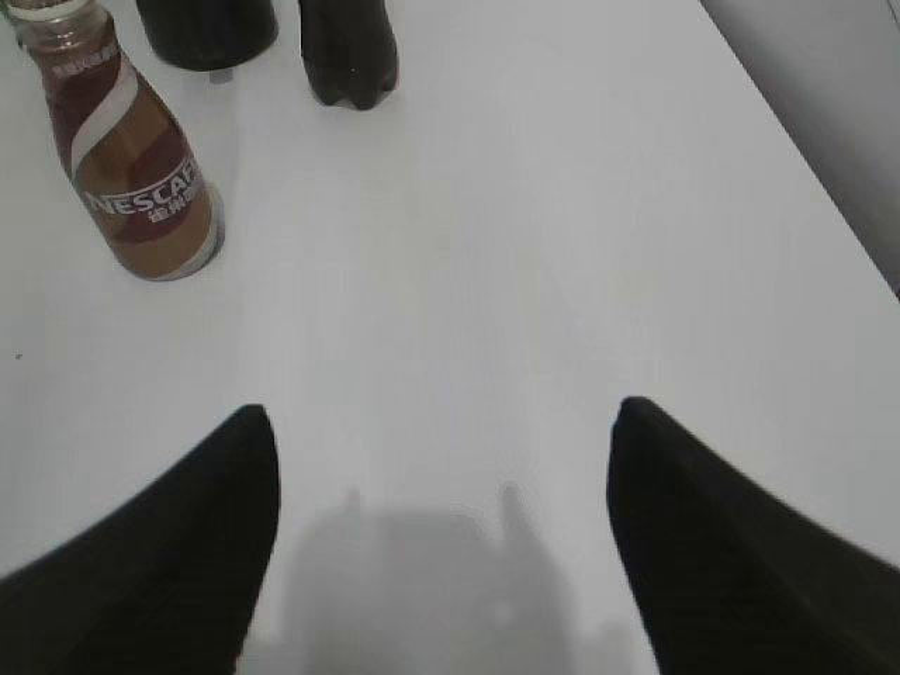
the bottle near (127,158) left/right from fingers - Left: 134 mm.
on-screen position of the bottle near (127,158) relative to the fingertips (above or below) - Above.
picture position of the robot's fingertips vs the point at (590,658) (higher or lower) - Higher.
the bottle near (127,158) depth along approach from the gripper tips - 206 mm.
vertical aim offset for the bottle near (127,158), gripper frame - Up: 9 mm.
